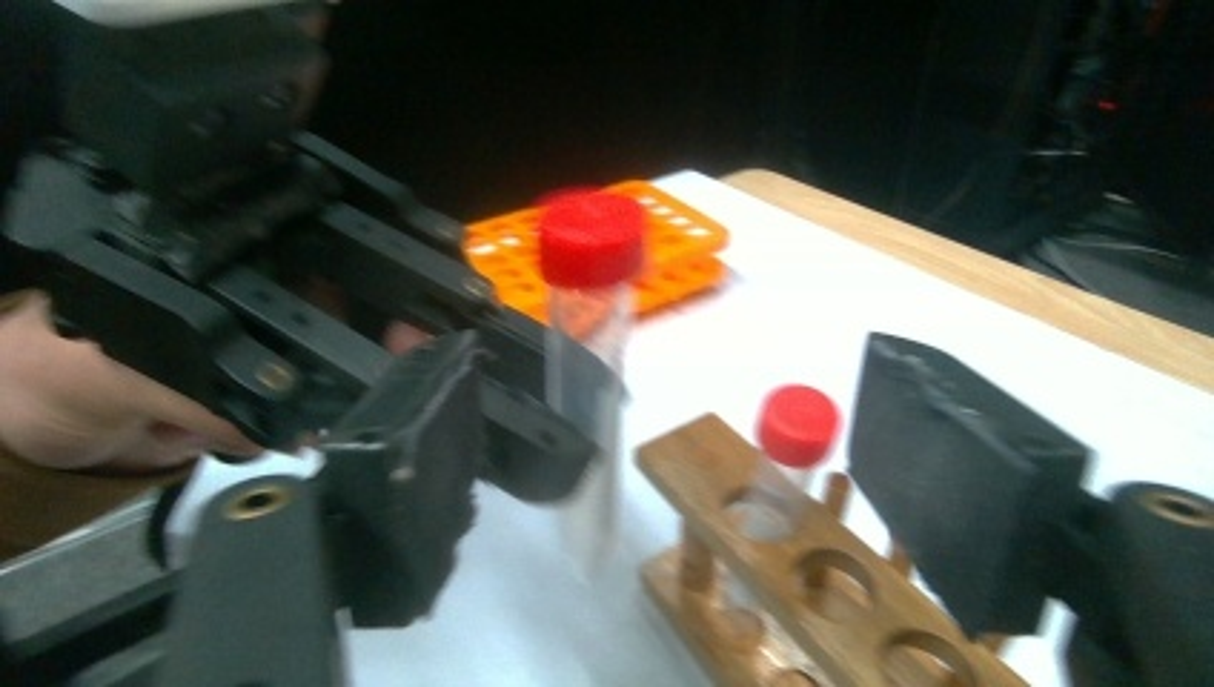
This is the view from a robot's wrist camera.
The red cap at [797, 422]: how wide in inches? approx. 0.7in
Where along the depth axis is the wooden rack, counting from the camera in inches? approx. 6.3in
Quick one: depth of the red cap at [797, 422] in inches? approx. 6.2in
